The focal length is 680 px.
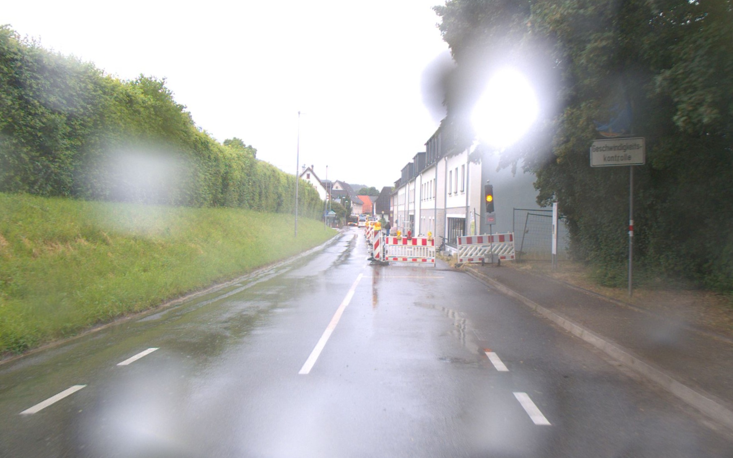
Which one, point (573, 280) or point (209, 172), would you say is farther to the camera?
point (209, 172)

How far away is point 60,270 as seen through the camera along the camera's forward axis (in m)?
11.6

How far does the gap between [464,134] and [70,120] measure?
12.9 meters

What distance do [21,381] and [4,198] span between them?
19.0ft

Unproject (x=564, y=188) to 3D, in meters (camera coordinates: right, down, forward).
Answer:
(5.05, -0.99, 17.14)

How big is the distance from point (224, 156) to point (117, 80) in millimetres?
12698

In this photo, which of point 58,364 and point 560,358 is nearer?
point 560,358

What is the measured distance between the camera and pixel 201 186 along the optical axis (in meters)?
31.4

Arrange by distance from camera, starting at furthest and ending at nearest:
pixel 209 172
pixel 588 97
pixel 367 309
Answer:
pixel 209 172 → pixel 367 309 → pixel 588 97

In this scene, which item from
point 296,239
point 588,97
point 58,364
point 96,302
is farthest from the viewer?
point 296,239

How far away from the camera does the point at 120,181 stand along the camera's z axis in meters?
22.1

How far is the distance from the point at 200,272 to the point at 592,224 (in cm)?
1003

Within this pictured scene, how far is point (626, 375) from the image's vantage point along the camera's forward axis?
22.7ft

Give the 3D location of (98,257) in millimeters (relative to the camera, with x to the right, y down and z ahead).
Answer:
(-5197, 525, 13318)

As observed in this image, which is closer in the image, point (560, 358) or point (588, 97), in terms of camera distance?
point (560, 358)

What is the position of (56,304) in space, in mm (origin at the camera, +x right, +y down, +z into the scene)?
(-4440, 1031, 9859)

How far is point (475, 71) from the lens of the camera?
633 inches

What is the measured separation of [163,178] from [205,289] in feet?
31.3

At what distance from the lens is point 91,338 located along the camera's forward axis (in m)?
9.88

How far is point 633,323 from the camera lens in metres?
9.71

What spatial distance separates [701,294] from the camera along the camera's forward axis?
40.7 ft

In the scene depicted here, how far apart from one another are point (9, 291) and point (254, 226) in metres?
22.8

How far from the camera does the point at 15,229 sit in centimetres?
1156
